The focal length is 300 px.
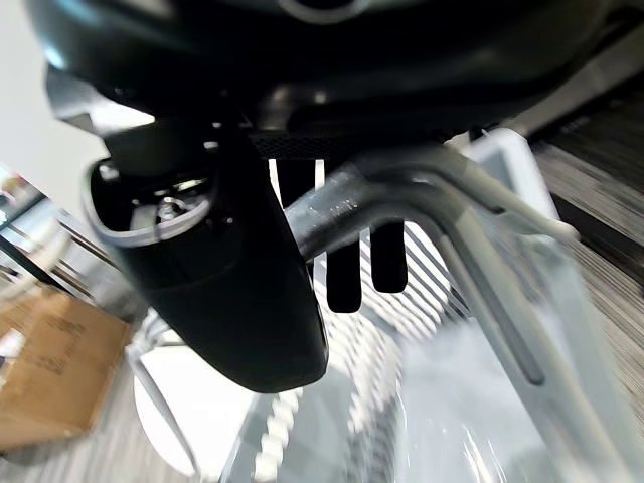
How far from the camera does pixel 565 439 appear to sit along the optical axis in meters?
0.108

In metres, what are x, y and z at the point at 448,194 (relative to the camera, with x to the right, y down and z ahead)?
(0.037, -0.016, 0.088)

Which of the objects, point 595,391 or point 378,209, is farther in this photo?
point 595,391

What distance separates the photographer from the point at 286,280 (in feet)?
0.219

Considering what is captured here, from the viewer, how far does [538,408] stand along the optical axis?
4.33 inches

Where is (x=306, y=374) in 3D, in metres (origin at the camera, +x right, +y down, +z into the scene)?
(-0.004, 0.036, 0.088)

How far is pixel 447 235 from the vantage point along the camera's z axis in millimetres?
93

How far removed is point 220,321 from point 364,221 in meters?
0.046

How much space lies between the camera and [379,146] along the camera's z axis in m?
0.072

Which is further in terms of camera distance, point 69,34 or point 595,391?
point 595,391

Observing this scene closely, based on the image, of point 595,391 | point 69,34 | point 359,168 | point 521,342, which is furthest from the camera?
point 595,391

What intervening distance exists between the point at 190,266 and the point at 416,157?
0.188ft

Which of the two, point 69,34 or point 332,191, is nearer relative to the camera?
point 69,34

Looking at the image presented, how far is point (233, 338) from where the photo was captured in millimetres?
71

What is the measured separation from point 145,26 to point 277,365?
0.244 feet

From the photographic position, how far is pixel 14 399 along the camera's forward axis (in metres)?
1.005

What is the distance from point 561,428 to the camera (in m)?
0.108

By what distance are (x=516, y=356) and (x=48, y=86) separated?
0.470 ft

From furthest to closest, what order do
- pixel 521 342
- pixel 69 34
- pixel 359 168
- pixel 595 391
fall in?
pixel 595 391, pixel 521 342, pixel 359 168, pixel 69 34

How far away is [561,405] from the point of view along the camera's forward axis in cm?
10.6

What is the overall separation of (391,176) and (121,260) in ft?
0.204

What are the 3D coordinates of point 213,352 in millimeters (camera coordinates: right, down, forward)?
(-26, 25, 74)

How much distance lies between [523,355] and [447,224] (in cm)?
5.6
